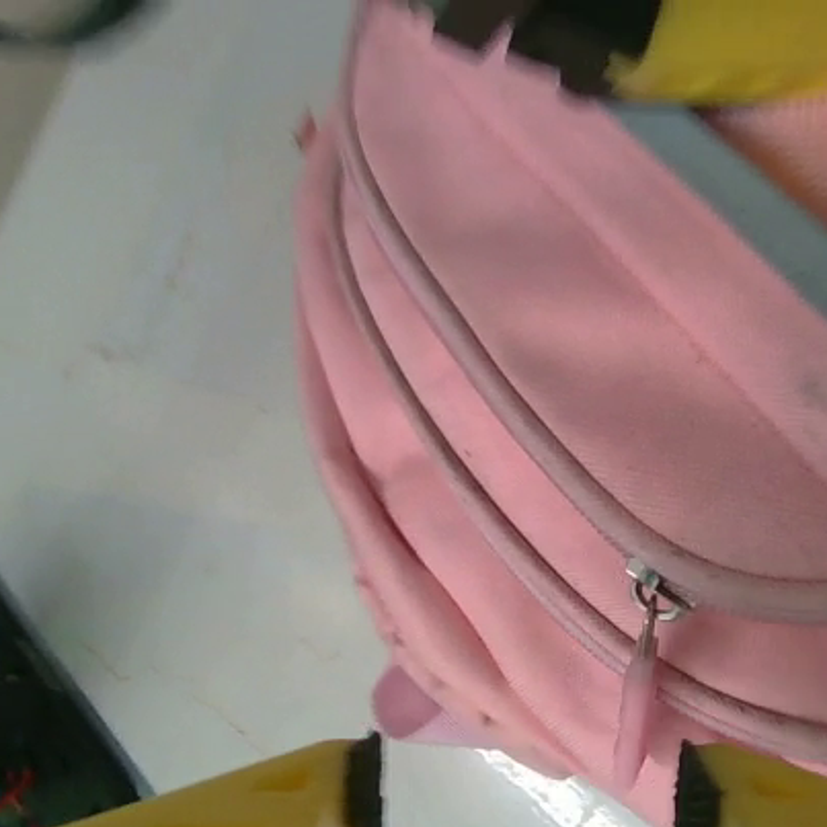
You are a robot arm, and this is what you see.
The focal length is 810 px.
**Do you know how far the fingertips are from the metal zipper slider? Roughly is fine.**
roughly 5 cm

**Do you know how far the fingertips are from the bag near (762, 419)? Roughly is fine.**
roughly 7 cm

